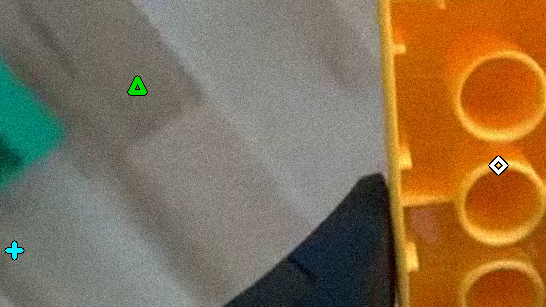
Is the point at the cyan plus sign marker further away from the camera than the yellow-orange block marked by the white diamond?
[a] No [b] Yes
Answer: [b]
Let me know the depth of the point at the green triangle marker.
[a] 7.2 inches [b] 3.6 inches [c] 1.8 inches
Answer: [a]
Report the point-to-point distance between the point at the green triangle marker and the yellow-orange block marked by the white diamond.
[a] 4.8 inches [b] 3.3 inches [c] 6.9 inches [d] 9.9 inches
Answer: [a]
